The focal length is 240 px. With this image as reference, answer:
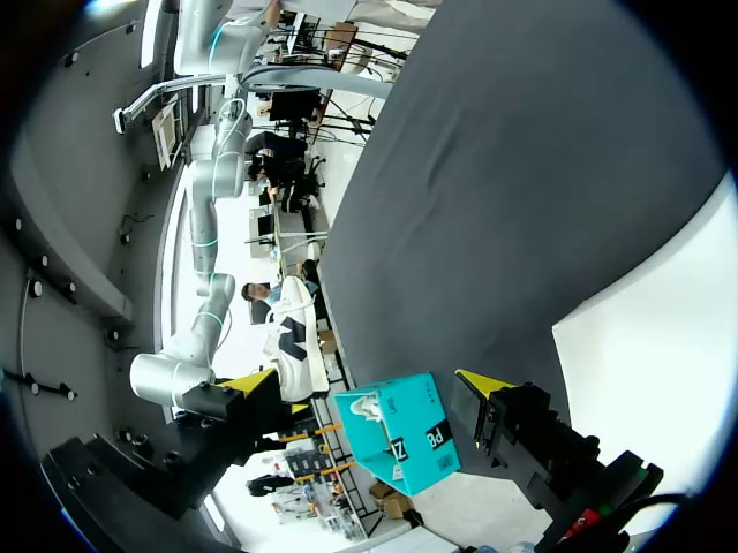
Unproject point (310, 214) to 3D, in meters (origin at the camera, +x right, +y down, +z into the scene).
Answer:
(-0.995, -1.204, 4.143)

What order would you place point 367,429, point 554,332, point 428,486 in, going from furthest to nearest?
point 367,429 → point 428,486 → point 554,332

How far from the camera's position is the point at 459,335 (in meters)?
0.461

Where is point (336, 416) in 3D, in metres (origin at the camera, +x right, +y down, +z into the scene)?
(-0.427, 1.870, 3.017)

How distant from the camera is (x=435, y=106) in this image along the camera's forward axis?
1.343 ft

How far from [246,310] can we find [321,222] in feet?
5.747

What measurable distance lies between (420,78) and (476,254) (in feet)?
1.448

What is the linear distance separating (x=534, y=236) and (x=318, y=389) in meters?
0.468

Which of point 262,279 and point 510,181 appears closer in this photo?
point 510,181

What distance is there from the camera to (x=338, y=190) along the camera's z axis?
2.919m

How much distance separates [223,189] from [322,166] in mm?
3221

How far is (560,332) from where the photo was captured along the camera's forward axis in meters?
0.176

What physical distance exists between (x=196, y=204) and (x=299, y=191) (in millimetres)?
3159

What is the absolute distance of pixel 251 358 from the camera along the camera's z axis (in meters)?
2.964

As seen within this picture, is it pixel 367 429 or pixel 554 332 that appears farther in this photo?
pixel 367 429

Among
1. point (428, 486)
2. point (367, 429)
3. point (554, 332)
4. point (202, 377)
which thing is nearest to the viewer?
point (554, 332)

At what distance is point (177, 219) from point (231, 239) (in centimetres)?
105.7

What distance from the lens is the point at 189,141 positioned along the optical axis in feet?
11.776

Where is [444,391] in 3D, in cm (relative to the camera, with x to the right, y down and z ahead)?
(18.3, 25.5, 51.2)

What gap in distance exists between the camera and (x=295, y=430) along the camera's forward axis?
2.311m

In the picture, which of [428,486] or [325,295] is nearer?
[428,486]

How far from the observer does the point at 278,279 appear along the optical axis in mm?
3425

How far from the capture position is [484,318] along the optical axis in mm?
398
